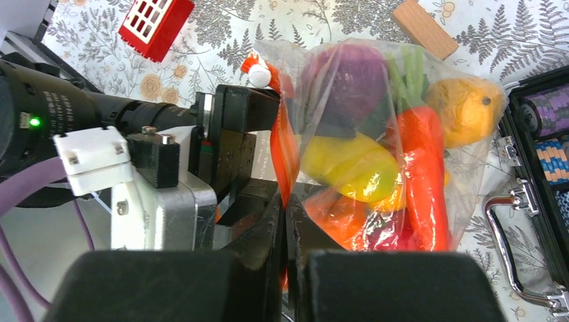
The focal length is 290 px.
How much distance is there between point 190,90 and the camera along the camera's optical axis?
40.9 centimetres

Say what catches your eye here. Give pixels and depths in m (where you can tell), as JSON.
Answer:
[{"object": "carrot", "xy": [423, 182]}, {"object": "yellow-orange round fruit", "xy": [463, 111], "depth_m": 0.248}, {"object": "wooden block", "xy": [425, 29], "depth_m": 0.302}]

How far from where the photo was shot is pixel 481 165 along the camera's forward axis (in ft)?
0.96

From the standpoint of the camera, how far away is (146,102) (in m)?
0.20

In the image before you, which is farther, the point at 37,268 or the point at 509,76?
the point at 37,268

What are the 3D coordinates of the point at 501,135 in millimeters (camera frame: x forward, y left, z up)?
(276, -206, 27)

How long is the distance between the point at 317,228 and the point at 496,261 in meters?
0.29

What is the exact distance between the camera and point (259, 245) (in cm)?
8.2

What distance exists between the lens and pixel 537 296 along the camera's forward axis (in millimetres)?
263

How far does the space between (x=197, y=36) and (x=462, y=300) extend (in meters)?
0.45

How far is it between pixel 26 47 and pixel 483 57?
721mm

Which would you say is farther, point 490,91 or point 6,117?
point 490,91

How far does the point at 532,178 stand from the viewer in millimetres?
252

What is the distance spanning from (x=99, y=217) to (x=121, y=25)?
0.29 meters

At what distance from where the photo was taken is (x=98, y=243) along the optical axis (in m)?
0.46

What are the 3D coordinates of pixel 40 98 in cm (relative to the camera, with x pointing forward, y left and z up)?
(12.6, 10.9, 2.9)

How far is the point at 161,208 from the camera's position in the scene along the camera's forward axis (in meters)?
0.10

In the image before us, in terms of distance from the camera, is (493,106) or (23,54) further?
(23,54)
